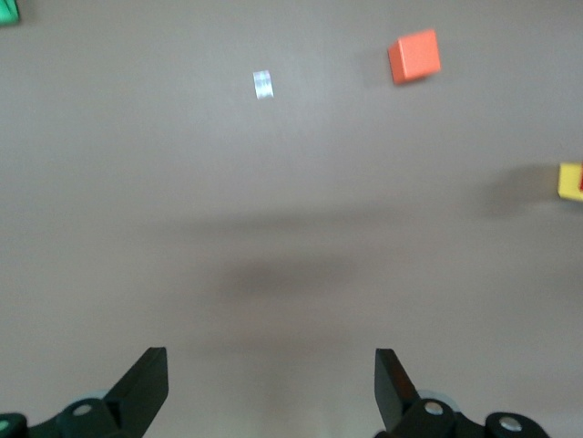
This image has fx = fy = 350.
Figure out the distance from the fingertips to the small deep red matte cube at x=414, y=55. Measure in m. about 0.442 m
